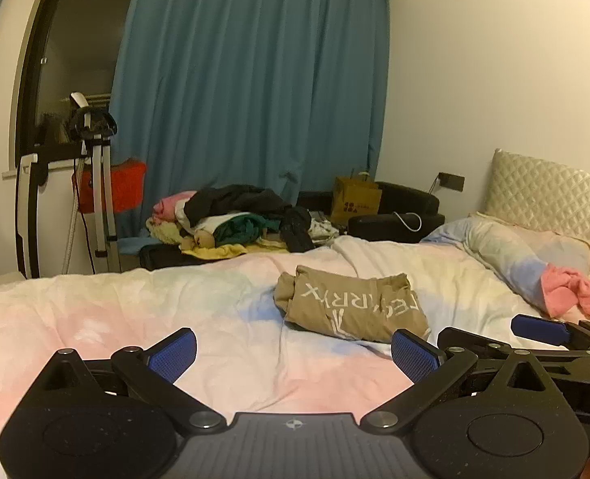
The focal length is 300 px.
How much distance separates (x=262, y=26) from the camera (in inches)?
57.75

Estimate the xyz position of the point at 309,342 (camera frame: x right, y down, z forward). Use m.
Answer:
(0.025, 0.184, 0.516)

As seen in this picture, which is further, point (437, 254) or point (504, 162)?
point (504, 162)

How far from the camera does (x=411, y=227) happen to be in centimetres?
149.0

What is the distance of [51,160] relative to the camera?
120.1 cm

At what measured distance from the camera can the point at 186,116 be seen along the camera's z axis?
1471 mm

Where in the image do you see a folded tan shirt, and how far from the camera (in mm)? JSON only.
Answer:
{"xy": [353, 305], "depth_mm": 550}

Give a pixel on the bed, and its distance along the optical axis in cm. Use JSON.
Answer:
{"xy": [109, 312], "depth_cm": 48.0}

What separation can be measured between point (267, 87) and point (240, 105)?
205mm

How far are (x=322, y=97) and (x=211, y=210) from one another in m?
1.093

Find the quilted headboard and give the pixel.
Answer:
(552, 195)

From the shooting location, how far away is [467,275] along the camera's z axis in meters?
0.838

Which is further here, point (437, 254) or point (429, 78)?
point (429, 78)

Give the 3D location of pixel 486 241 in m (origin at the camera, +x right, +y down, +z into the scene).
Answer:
(0.710, -0.001, 0.957)

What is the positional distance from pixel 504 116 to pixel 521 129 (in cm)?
13.1

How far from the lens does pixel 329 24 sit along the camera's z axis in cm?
163.1

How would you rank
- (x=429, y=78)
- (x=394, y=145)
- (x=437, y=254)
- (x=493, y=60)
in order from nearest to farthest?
(x=437, y=254) → (x=493, y=60) → (x=429, y=78) → (x=394, y=145)

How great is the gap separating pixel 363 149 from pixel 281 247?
1114 millimetres

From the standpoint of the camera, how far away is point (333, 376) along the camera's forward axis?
17.11 inches

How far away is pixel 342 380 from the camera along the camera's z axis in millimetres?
427
